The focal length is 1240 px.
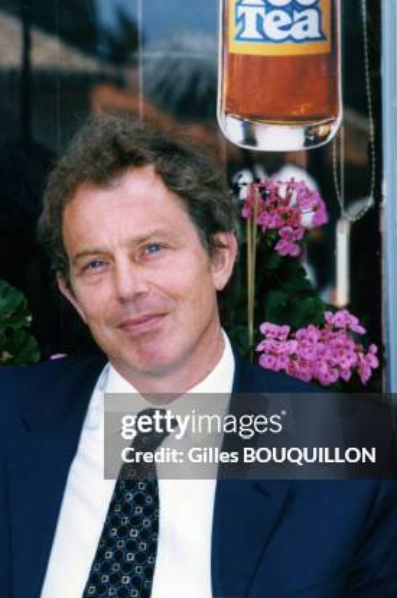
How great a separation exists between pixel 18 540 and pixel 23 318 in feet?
2.77

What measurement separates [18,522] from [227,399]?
362mm

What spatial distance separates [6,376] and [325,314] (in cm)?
83

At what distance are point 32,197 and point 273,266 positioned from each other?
1.85 ft

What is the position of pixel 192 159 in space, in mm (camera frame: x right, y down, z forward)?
(-9, -214, 1896)

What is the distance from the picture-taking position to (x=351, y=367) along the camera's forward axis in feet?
8.41

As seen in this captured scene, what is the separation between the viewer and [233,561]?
171cm

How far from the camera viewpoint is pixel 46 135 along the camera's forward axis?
2741mm

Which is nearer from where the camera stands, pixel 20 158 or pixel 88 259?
pixel 88 259

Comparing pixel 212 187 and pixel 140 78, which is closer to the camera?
pixel 212 187

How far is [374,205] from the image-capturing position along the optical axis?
278 centimetres

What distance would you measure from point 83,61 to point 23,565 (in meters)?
1.34

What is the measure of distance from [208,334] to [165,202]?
0.22m

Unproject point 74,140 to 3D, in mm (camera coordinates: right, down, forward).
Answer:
(-197, -251, 1958)

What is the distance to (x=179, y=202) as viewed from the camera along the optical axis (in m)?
1.86

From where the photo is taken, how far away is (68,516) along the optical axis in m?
1.80

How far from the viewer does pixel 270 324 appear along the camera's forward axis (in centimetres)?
255

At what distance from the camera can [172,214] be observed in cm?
184

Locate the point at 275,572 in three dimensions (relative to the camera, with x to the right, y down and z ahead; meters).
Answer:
(0.11, 0.38, 1.70)

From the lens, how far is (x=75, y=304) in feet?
6.29

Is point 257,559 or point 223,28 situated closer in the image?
point 257,559
